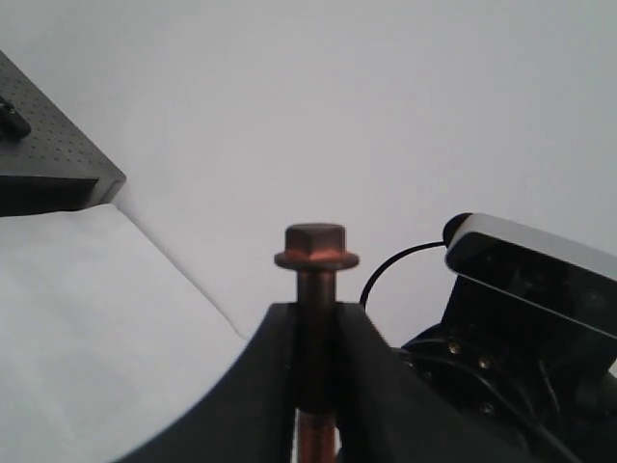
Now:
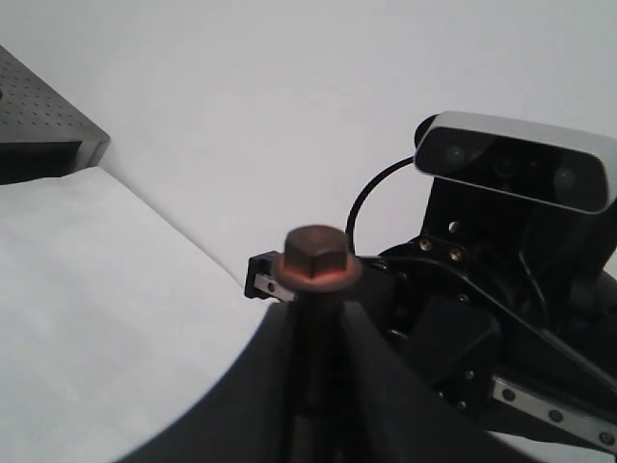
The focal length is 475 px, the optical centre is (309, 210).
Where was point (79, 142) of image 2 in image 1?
[96, 179]
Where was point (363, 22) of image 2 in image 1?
[379, 93]
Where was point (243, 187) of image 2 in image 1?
[250, 236]
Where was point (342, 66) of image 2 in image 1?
[356, 130]
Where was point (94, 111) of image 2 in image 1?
[114, 151]
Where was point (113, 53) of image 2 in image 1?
[139, 99]
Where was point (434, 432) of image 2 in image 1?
on the gripper
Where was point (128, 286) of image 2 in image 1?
[128, 327]
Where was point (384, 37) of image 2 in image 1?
[397, 107]
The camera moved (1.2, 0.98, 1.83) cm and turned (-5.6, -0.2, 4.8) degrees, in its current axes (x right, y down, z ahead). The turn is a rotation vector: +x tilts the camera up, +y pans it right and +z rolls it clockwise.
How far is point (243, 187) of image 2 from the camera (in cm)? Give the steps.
In image 1: (250, 236)
Lens distortion: small
Corrected for the turn = (250, 236) rotated by (5.6, 0.2, -4.8) degrees = (252, 194)
Disparity in x = 252 - 243 = 9 px, too small to triangulate
Estimated depth ≈ 73.5 cm
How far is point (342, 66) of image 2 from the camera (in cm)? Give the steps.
In image 1: (356, 130)
Lens distortion: small
Corrected for the turn = (356, 130) rotated by (5.6, 0.2, -4.8) degrees = (350, 77)
Disparity in y = 77 - 66 = 11 px
Pixels from centre = 77 - 210 = -133 px
Depth = (focal length · move down - pixels from centre · move ahead) / disparity = (475 · 0.98 - (-133) · 1.83) / 11 = (465.5 - (-243.39)) / 11 = 708.89 / 11 = 64.4 cm
